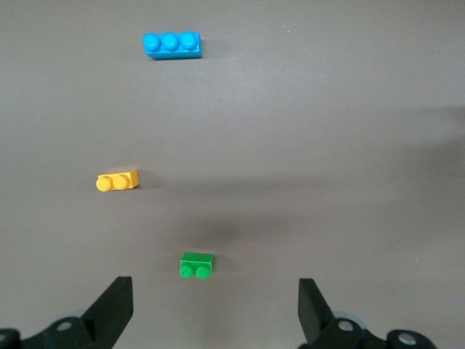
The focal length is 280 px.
Please find the distance between the blue brick at (170, 45) and the gripper's fingertips.
[1] 43.4cm
[2] 78.1cm
1

Tell me the gap between the fingertips and the yellow block at (120, 181).
[1] 147.3cm
[2] 40.9cm
[3] 77.6cm
[4] 279.5cm
2

Robot, how far forward along the tool axis is the green brick at (194, 263) from your fingertips?
[1] 38.6cm
[2] 76.3cm
[3] 298.3cm
[4] 150.8cm
1

Measure the sideways offset of the green brick at (194, 263) from the jaws.
[1] 7.1cm to the right
[2] 7.1cm to the left
2

